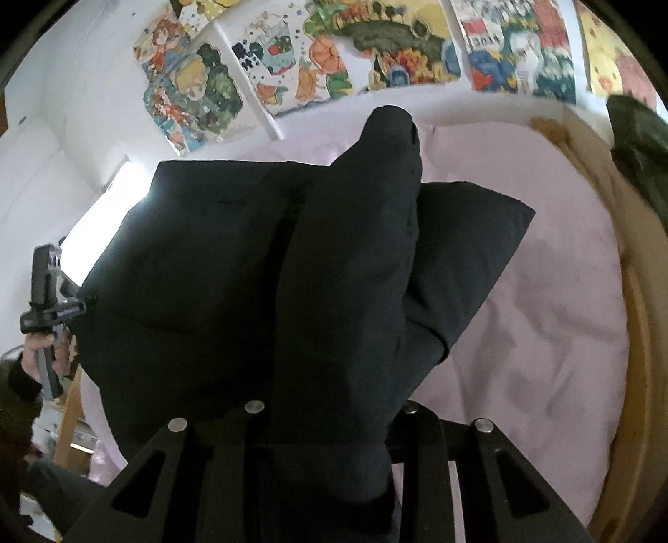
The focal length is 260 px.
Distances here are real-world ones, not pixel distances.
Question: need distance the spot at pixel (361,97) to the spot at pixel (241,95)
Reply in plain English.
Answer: ~14.3 inches

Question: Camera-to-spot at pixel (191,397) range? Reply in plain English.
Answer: I'd estimate 4.4 inches.

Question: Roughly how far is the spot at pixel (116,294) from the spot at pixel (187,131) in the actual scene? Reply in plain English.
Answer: My estimate is 36.2 inches.

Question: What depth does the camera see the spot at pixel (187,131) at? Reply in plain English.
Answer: It's about 28.7 inches away.

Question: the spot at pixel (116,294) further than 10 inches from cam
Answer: no

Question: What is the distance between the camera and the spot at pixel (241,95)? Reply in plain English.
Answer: It's about 22.0 inches away.

